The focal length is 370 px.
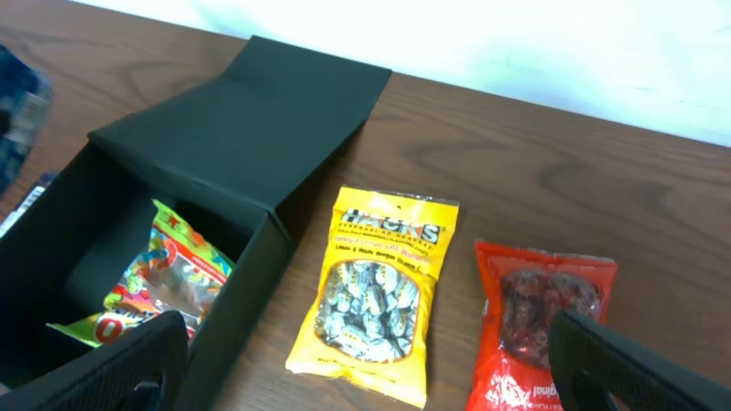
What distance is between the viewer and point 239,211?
1.027 feet

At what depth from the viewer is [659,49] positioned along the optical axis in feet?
1.152

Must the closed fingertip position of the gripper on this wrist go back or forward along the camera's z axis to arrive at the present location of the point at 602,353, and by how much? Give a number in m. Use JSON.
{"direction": "back", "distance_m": 0.021}

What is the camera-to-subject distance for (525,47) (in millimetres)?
396

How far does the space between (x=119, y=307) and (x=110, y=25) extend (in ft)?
1.439

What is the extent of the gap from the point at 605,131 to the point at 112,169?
503 mm

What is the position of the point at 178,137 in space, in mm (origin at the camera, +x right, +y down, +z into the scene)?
(-170, -61, 342)

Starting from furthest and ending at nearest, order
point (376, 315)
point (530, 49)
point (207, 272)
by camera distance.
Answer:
point (530, 49)
point (207, 272)
point (376, 315)

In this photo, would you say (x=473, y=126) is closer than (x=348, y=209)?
No

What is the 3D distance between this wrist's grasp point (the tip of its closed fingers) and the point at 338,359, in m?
0.211

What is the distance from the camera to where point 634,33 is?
1.140ft

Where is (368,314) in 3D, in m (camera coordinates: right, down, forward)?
(0.005, 0.089, 0.298)

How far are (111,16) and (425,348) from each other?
0.625 meters

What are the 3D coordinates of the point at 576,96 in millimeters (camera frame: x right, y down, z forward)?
(244, -122, 419)

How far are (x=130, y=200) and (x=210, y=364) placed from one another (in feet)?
0.705

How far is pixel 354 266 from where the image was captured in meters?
0.314

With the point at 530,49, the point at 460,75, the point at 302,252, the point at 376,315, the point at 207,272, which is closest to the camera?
the point at 376,315

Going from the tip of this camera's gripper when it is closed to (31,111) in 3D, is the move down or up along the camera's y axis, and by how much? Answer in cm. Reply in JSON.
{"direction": "up", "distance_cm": 10.0}

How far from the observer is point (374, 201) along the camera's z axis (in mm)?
350

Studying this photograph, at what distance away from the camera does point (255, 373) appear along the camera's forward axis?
30.8cm

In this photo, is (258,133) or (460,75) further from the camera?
(460,75)

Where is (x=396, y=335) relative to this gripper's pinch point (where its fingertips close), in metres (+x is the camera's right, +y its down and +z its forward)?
(0.027, 0.068, 0.194)

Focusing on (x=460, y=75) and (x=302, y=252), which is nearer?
(x=302, y=252)

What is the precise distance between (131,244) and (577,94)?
50.5 cm

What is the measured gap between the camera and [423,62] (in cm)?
45.0

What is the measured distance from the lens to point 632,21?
0.339 metres

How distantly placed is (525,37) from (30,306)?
54.5 cm
